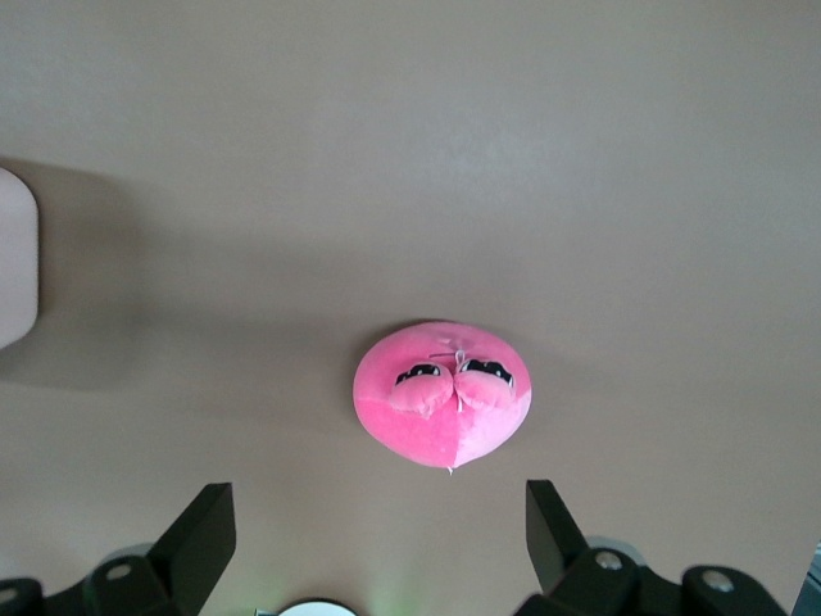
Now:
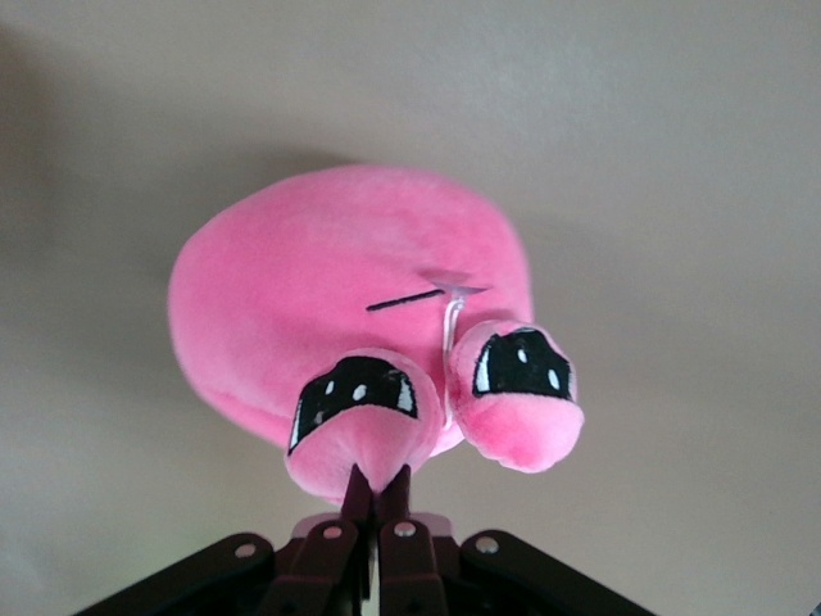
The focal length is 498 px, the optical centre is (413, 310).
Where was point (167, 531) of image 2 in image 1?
[238, 563]
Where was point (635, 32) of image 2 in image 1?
[547, 124]
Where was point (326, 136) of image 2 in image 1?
[342, 221]
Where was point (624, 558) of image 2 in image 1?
[631, 538]
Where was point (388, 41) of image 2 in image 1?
[378, 152]
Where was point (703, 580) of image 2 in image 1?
[705, 550]
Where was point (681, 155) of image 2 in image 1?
[599, 200]
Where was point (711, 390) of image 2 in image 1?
[666, 375]
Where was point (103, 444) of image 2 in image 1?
[184, 488]
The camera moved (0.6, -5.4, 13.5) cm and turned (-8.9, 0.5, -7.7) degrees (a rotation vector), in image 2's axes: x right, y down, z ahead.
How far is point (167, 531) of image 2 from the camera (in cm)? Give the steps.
In image 1: (238, 563)
Lens distortion: small
Corrected for the turn = (238, 563) rotated by (8.9, -0.5, 7.7) degrees = (218, 449)
Shift in y = 449 − 531 = -82 px
Pixels from centre = 449 − 310 = 139 px
Depth = (focal length × move down − pixels from centre × move ahead) ÷ shift = (498 × (-5.4) − 139 × 13.5) ÷ (-82) = (-2689.2 − 1876.5) ÷ (-82) = -4565.7 ÷ (-82) = 55.7 cm
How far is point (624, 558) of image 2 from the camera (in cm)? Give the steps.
In image 1: (631, 538)
Lens distortion: small
Corrected for the turn = (631, 538) rotated by (8.9, -0.5, 7.7) degrees = (588, 474)
Shift in y = 474 − 558 = -84 px
Pixels from centre = 474 − 310 = 164 px
Depth = (focal length × move down − pixels from centre × move ahead) ÷ shift = (498 × (-5.4) − 164 × 13.5) ÷ (-84) = (-2689.2 − 2214) ÷ (-84) = -4903.2 ÷ (-84) = 58.4 cm
